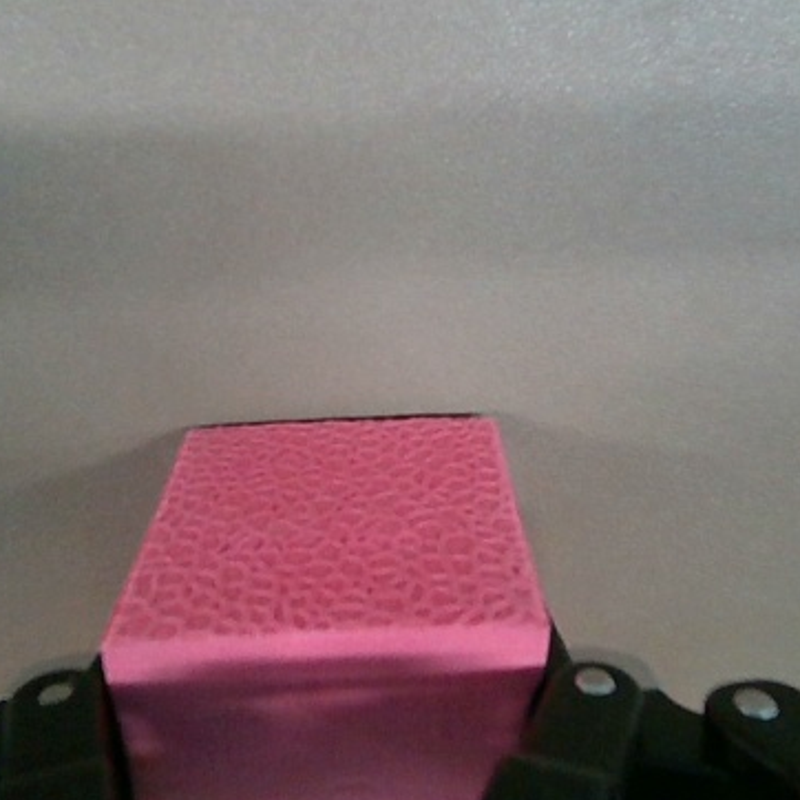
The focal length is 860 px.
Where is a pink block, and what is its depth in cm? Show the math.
Pixel: (323, 644)
Edges: (116, 614), (544, 614)
Size in pixels = 544 − 116 = 428 px
Actual size ≈ 5.7 cm
Distance = focal length × actual size ÷ size in pixels = 860 × 5.7 ÷ 428 = 11.5 cm
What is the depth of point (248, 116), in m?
0.154
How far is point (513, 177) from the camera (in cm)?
16.1
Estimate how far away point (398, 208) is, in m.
0.160
